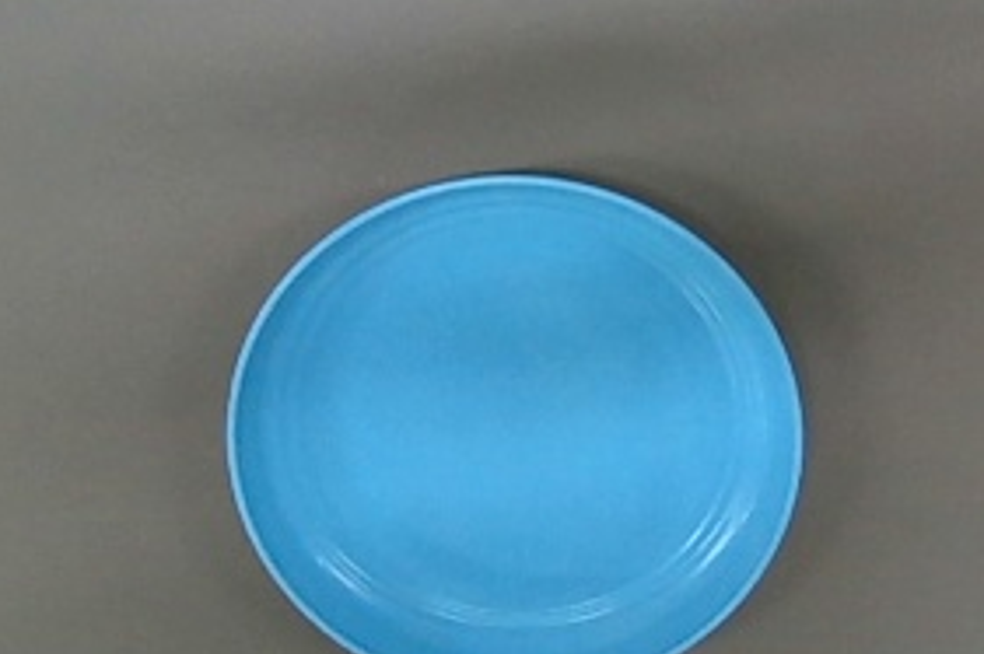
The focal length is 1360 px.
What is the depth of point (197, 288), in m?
0.48
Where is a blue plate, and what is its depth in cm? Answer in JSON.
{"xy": [520, 431], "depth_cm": 48.6}
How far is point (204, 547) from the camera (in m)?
0.50
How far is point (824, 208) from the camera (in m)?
0.47
